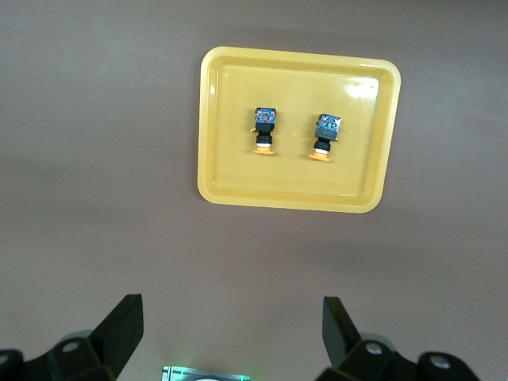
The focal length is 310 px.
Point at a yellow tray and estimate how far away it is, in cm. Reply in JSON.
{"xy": [304, 85], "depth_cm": 53.5}
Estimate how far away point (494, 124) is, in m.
0.551
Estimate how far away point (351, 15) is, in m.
0.509
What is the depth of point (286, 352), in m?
0.661
